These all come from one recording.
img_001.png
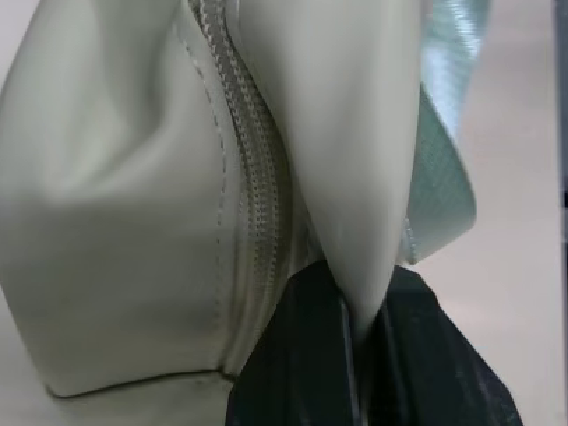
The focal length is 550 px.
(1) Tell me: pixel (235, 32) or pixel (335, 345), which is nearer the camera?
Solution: pixel (335, 345)
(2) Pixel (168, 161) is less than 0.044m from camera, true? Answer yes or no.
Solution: no
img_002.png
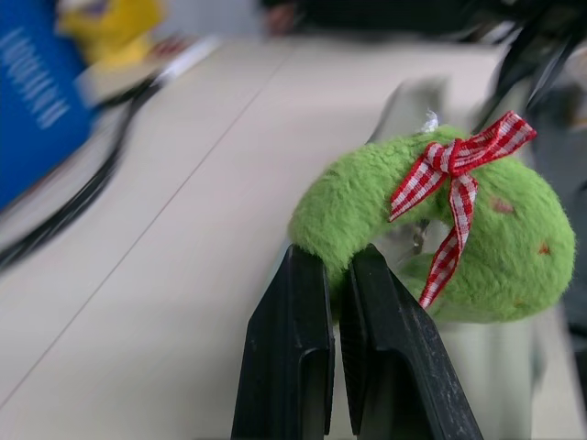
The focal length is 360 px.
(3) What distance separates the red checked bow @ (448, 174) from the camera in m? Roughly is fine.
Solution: about 0.08m
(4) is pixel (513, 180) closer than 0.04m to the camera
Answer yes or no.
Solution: no
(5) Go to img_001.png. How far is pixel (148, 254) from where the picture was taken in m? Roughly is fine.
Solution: about 0.10m
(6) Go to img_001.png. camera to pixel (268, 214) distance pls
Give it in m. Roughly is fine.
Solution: about 0.09m
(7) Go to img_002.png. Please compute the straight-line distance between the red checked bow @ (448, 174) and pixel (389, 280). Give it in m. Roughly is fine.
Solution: about 0.03m
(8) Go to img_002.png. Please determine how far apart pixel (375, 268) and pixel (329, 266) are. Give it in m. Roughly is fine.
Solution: about 0.01m
